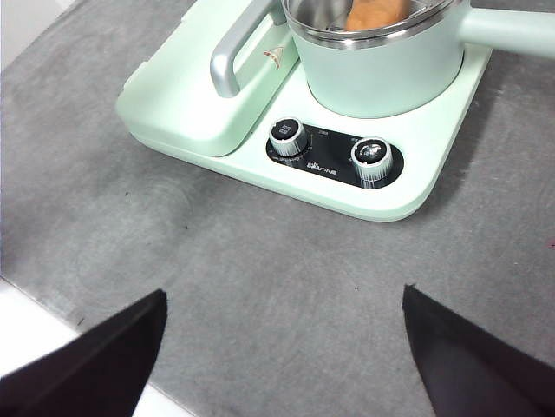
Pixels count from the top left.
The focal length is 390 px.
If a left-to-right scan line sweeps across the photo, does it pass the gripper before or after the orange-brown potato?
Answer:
before
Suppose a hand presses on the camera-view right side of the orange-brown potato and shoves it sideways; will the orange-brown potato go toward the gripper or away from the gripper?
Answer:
toward the gripper
